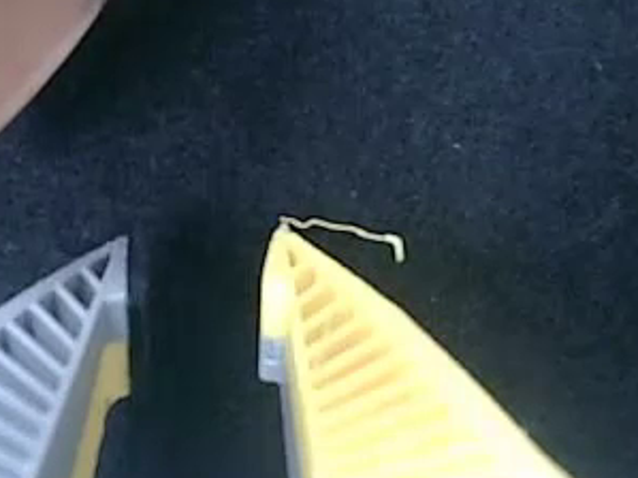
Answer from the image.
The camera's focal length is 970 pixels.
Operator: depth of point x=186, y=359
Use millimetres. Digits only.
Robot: 139
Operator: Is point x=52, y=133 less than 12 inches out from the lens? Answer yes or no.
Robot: yes
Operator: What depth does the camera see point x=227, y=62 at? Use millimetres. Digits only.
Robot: 139
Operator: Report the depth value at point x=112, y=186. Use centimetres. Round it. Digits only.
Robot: 14
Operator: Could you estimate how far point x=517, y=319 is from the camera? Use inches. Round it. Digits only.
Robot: 6
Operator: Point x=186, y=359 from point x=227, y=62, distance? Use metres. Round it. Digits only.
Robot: 0.04
